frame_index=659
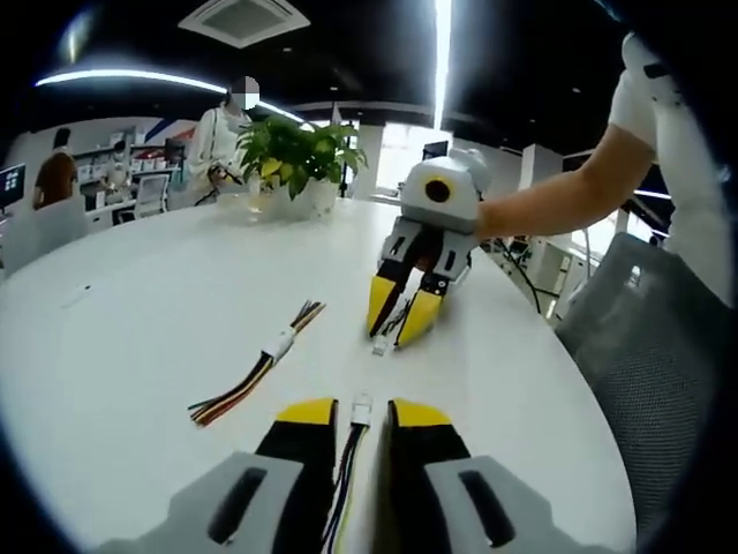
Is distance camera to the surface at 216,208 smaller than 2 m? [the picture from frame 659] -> yes
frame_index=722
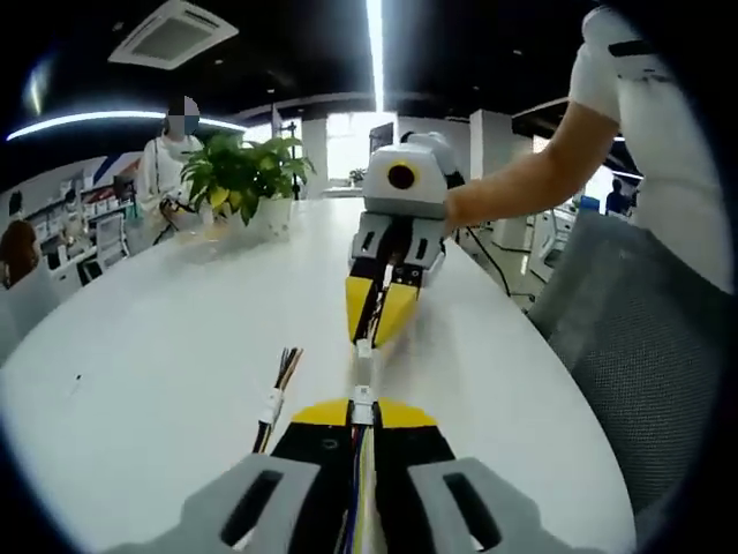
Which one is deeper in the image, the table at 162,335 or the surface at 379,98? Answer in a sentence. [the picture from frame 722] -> The surface at 379,98 is further.
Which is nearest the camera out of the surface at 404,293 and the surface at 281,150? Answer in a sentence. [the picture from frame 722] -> It's the surface at 404,293.
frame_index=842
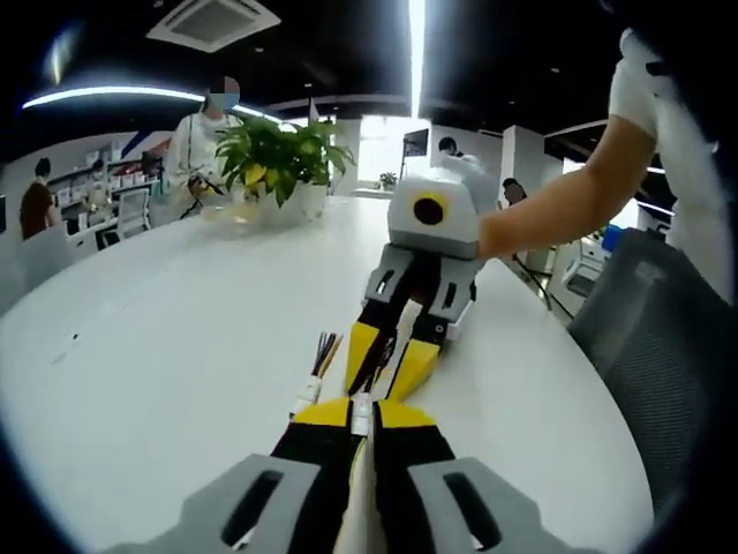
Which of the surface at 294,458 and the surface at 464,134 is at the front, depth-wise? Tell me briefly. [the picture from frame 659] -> The surface at 294,458, I think.
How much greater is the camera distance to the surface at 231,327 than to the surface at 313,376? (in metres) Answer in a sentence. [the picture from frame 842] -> The surface at 231,327 is farther by 0.05 m.
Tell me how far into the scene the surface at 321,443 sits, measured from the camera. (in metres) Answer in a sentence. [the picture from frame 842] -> Its depth is about 0.07 m.
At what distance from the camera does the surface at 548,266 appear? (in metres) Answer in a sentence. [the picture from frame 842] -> That's 3.12 m.
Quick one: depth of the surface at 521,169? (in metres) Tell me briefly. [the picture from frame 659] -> Looks like 4.08 m.
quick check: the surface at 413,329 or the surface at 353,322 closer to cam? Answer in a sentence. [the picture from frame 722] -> The surface at 353,322 is in front.
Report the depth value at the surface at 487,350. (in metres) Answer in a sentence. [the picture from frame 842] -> The surface at 487,350 sits about 0.20 m away.
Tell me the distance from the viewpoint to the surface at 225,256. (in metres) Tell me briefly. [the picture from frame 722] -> Maybe 0.53 m.
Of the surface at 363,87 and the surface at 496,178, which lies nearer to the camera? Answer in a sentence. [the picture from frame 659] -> The surface at 363,87 is closer.
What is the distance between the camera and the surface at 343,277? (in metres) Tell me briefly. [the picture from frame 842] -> Around 0.34 m.
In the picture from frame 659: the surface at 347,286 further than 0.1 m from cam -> yes
